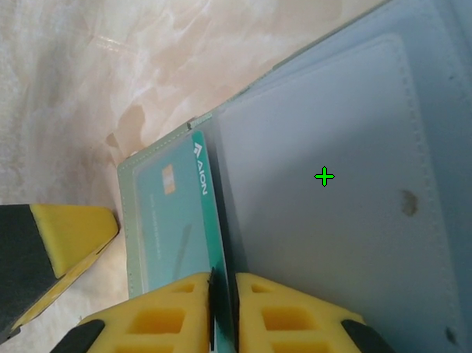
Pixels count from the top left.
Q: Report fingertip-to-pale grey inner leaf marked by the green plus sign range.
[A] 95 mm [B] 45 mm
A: [B]
